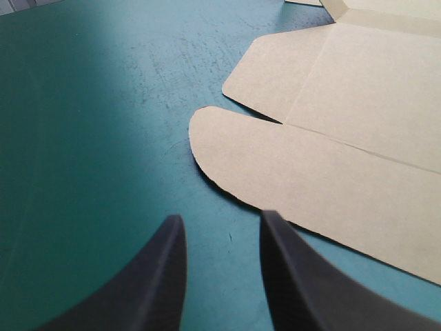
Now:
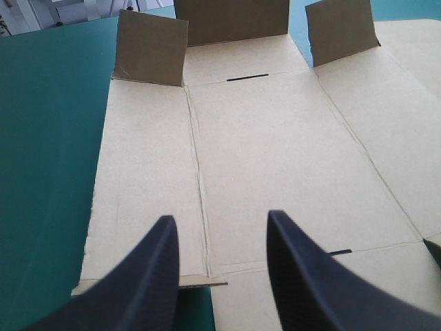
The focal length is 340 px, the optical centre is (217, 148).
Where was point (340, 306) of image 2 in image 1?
on the gripper
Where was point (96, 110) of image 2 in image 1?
[74, 94]
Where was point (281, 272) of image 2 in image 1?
on the gripper
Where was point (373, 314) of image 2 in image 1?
on the gripper
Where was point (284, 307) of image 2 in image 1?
on the gripper
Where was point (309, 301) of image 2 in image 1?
on the gripper
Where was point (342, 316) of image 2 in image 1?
on the gripper
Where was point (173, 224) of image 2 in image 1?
on the gripper
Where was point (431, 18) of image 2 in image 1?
out of view
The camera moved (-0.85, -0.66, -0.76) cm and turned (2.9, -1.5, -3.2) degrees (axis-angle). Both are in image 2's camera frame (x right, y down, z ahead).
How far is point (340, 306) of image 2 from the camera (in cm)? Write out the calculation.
Same point in image 1: it moves with the camera, so can't triangulate
Depth by eye: about 6.4 cm
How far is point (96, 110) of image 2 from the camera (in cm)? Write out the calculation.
Same point in image 1: (74, 94)
Lens distortion: small
With the camera's turn undone = (74, 94) rotated by (-2.9, 1.5, 3.2) degrees = (88, 104)
Parallax in x = 88 - 96 = -8 px, too small to triangulate
Depth by eye: about 45.9 cm
